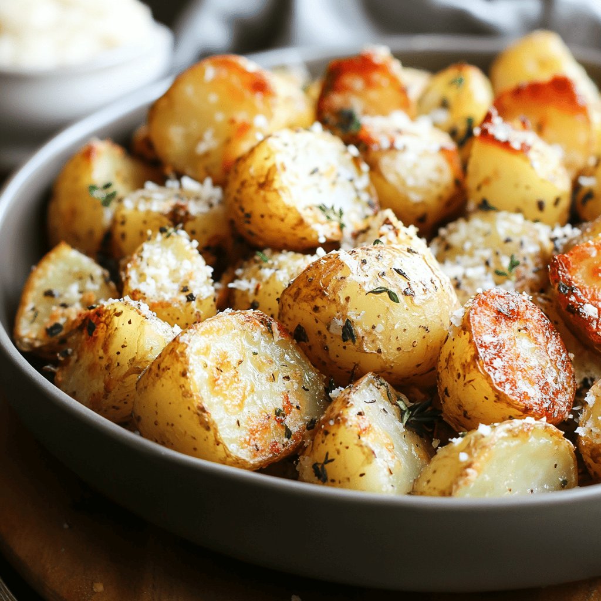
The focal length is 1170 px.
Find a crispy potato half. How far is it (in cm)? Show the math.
Location: (231, 392)
Endpoints: (135, 401), (323, 384)
Apparent size = sqrt((323 - 135)^2 + (401 - 384)^2) = 189 px
True size ≈ 4.5 cm
Depth = focal length * true size / apparent size = 1170 * 4.5 / 189 = 27.9 cm
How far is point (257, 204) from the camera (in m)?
0.32
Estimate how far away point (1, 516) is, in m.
0.31
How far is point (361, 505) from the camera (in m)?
0.26
